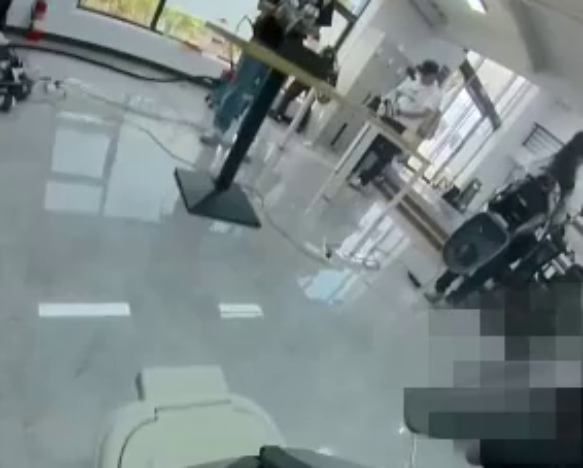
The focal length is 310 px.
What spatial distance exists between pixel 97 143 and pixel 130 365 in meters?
1.214

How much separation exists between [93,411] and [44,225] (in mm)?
632

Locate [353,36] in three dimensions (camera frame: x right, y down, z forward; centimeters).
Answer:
(91.4, -286.6, 431.7)

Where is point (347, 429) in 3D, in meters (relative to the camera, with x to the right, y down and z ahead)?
(0.188, 0.598, 0.842)

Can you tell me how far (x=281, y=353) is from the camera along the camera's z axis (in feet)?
3.129

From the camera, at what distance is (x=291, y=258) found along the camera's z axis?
147.8cm

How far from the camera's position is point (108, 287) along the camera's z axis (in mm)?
784

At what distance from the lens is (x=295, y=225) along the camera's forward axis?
1.804 m

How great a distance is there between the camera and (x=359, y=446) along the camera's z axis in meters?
0.813

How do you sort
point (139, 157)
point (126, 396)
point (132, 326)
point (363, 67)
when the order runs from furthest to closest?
point (363, 67)
point (139, 157)
point (132, 326)
point (126, 396)

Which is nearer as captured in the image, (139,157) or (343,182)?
(139,157)

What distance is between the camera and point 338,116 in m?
4.656

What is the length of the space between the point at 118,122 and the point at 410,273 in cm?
228.3

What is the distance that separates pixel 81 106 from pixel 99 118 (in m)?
0.183

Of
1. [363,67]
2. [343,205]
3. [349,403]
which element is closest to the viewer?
[349,403]

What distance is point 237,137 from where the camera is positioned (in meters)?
1.386

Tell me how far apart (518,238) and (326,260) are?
3.747ft

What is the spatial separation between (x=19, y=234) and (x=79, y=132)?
0.860 meters

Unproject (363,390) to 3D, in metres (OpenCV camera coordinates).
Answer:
(0.274, 0.555, 1.026)

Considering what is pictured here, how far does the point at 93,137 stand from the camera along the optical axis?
55.60 inches

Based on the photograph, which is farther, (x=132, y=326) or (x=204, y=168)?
(x=204, y=168)

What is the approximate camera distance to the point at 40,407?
44.5 cm

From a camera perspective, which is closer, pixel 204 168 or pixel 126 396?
pixel 126 396
